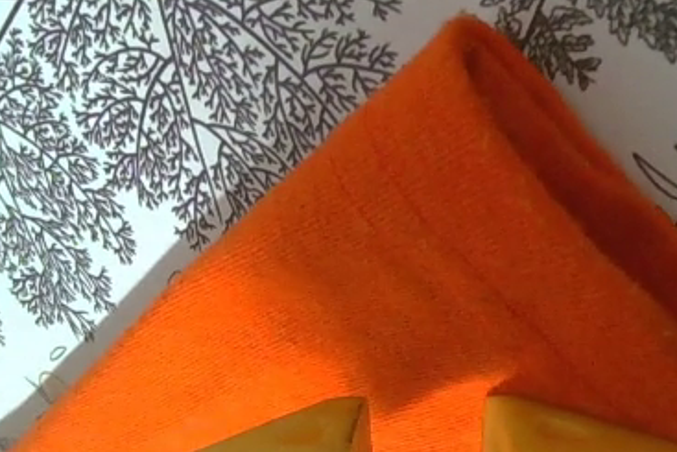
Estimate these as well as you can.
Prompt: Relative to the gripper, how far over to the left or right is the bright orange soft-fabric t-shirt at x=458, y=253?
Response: Estimate: 0.3 centimeters to the right.

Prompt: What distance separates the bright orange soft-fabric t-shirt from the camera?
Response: 8.1 centimeters, roughly.

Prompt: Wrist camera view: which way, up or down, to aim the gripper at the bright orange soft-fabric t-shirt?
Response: Up, in its own frame.

